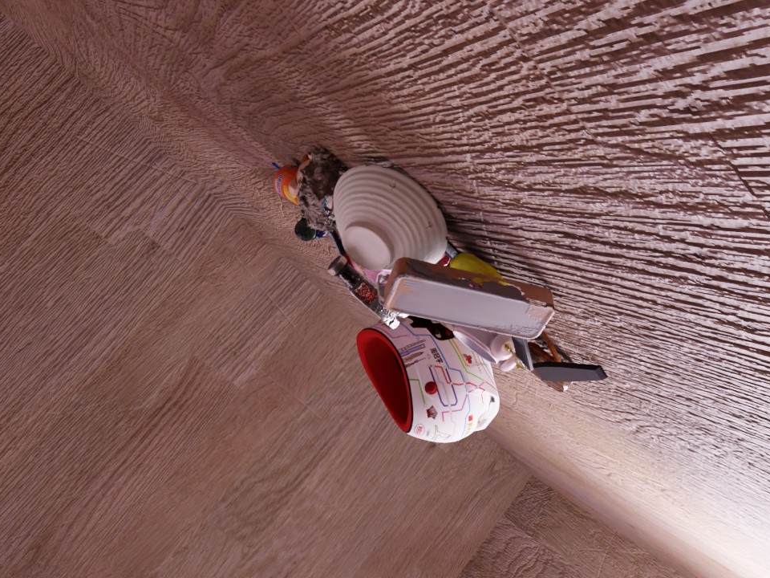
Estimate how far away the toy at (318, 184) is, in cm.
118.1
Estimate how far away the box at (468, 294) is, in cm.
97.1
